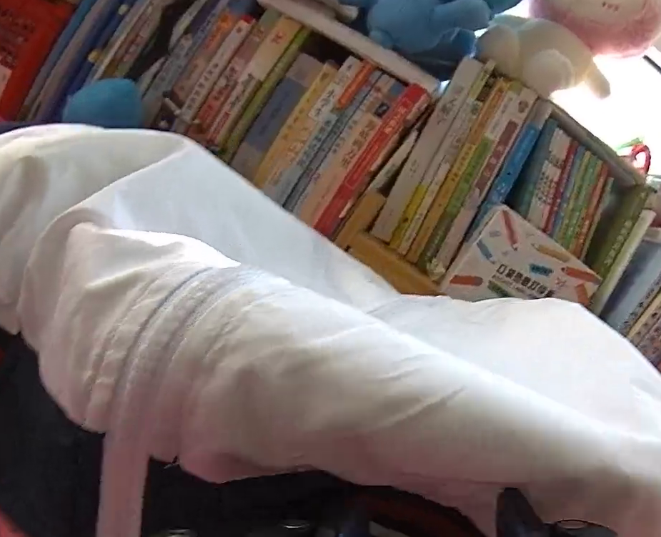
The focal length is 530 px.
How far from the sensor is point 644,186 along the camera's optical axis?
483mm

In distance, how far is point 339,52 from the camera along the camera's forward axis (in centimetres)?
48.5

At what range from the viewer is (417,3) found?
46.0 centimetres

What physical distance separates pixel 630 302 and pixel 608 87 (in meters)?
0.221

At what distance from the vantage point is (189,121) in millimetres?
499

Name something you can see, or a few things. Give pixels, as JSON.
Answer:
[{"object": "white panel", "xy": [351, 352]}]

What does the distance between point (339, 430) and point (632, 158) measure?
539 mm

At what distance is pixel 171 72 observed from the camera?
48.6cm

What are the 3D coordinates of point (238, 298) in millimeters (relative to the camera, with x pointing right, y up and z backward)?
(-20, -6, -118)

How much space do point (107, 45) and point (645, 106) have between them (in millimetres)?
576

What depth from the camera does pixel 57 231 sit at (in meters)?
0.139

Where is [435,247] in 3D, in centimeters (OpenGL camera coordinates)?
(10.2, 2.2, -52.7)

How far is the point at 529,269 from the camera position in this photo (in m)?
0.451

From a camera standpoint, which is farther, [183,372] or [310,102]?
[310,102]

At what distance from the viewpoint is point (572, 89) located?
0.477 m

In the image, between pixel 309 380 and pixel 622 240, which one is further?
pixel 622 240

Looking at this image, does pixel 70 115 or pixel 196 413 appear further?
pixel 70 115
